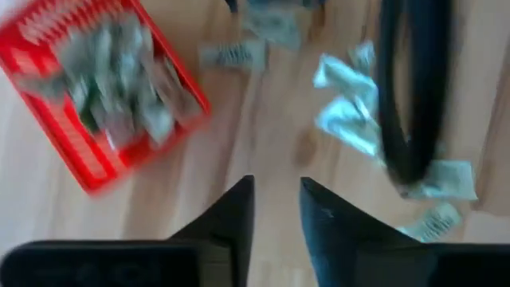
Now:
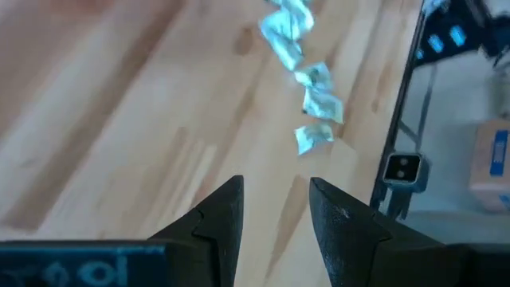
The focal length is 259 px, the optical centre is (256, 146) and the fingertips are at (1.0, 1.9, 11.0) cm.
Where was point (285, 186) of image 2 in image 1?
out of view
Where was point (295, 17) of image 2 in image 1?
[358, 98]
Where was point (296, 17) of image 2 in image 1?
[359, 97]
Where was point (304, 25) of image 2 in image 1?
[373, 98]
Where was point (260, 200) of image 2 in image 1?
out of view
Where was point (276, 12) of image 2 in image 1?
[334, 101]
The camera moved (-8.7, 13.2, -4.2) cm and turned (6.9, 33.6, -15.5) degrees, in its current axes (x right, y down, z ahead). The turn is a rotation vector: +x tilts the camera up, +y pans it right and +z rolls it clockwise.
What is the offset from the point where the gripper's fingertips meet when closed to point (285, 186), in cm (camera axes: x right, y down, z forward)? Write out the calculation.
Match in image 1: out of view, so can't triangulate
Estimated depth ~ 27.7 cm
Right of the camera = (x - centre x) * depth / focal length = (285 - 256) * 27.7 / 259 = 3.1 cm
Down from the camera = (y - centre y) * depth / focal length = (186 - 146) * 27.7 / 259 = 4.3 cm
From the fingertips = (right, down, depth) - fingertips = (3.1, 4.3, 27.7) - (1.0, 1.9, 11.0) = (2.1, 2.4, 16.7) cm
If I closed now, would that point be between the fingertips? no
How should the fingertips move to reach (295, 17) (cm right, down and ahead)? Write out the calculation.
Match in image 1: (358, 98)
Lens distortion: small
With the camera's turn undone = (358, 98) rotated by (-6.9, -33.6, 15.5) degrees = (206, 139)
Disparity in y = 139 - 17 = 122 px
Pixels from centre = 139 - 146 = -7 px
Depth = (focal length * move down - pixels from centre * move ahead) / disparity = (259 * 13.2 - (-7) * (-4.2)) / 122 = (3418.8 - 29.4) / 122 = 3389.4 / 122 = 27.8 cm
Right of the camera = (x - centre x) * depth / focal length = (295 - 256) * 27.8 / 259 = 4.2 cm
Down from the camera = (y - centre y) * depth / focal length = (17 - 146) * 27.8 / 259 = -13.8 cm
From the fingertips = (right, down, depth) - fingertips = (4.2, -13.8, 27.8) - (1.0, 1.9, 11.0) = (3.2, -15.7, 16.8) cm
If I closed now, would that point be between the fingertips? no
